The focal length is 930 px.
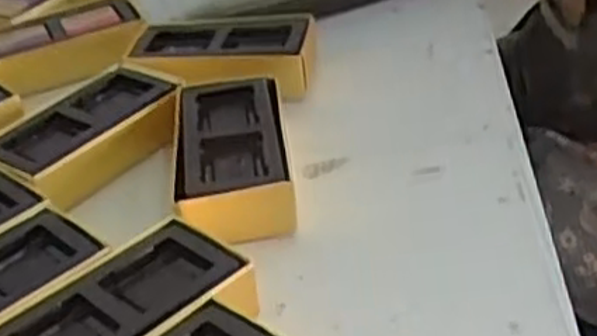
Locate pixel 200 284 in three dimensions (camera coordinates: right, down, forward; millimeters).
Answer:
(-42, 50, 396)

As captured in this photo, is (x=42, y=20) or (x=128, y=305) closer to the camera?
(x=128, y=305)

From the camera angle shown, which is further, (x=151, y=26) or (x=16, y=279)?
(x=151, y=26)

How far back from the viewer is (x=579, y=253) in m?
0.752

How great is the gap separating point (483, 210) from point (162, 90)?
196mm

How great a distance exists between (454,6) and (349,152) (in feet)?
0.615

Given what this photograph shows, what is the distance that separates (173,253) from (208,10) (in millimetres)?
244

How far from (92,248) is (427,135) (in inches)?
8.25

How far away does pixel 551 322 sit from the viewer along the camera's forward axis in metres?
0.399

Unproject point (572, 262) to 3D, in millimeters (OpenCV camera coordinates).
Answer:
(215, 74, 754)

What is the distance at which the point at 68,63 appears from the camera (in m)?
0.621

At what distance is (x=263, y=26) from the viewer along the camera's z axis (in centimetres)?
60.0

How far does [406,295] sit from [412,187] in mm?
78

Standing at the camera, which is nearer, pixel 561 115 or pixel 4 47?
pixel 4 47

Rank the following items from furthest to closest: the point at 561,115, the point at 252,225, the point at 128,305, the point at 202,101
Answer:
1. the point at 561,115
2. the point at 202,101
3. the point at 252,225
4. the point at 128,305

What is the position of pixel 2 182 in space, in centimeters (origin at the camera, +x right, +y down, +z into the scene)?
(-15.3, 0.7, 47.4)

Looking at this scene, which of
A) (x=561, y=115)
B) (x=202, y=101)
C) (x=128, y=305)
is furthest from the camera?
(x=561, y=115)

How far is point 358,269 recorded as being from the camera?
43.9cm

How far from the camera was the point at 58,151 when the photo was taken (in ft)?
1.659

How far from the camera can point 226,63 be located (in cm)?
54.6

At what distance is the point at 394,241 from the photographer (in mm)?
455

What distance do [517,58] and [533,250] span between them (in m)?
0.593

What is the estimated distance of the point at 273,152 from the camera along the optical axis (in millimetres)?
487
